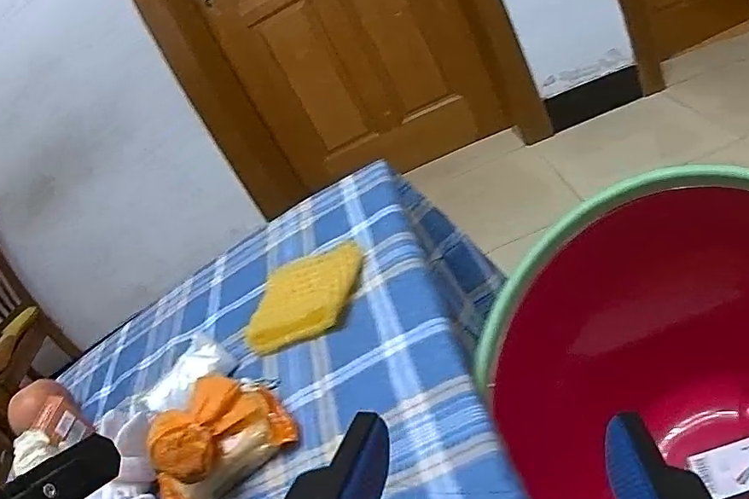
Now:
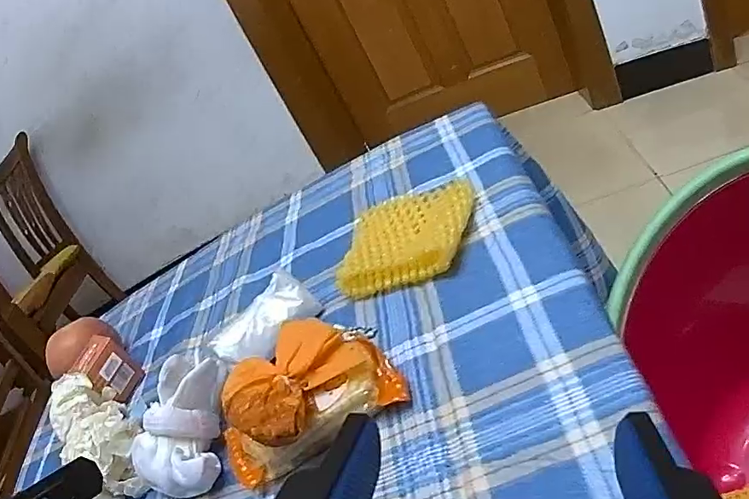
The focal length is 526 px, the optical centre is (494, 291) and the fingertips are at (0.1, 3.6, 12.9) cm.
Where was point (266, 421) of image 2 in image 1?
[180, 462]
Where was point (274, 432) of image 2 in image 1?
[186, 470]
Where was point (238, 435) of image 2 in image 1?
[167, 476]
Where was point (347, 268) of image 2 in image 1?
[254, 327]
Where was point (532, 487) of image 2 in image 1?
out of view
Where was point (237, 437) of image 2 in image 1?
[167, 478]
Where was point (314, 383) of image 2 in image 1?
[220, 429]
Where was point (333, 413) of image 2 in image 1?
[238, 454]
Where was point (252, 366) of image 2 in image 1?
[171, 416]
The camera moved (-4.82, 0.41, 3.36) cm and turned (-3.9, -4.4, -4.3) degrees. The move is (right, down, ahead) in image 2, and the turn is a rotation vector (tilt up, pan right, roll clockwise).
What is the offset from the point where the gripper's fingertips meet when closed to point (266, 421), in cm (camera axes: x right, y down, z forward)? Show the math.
Same point in image 1: (180, 462)
Lens distortion: too large to triangulate
Depth by eye ~ 19.7 cm
Right of the camera ~ -9.4 cm
Down from the camera ~ 5.4 cm
Offset = (right, down, depth) - fingertips = (-9.4, 5.4, 19.7) - (0.1, 3.6, 12.9) = (-9.5, 1.8, 6.8) cm
Would closing now pinch that exact spot? no
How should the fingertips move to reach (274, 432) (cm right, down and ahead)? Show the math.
Same point in image 1: (186, 470)
Lens distortion: too large to triangulate
Depth by eye ~ 19.5 cm
Right of the camera ~ -9.0 cm
Down from the camera ~ 5.7 cm
Offset = (right, down, depth) - fingertips = (-9.0, 5.7, 19.5) - (0.1, 3.6, 12.9) = (-9.1, 2.1, 6.6) cm
Would closing now pinch that exact spot? no
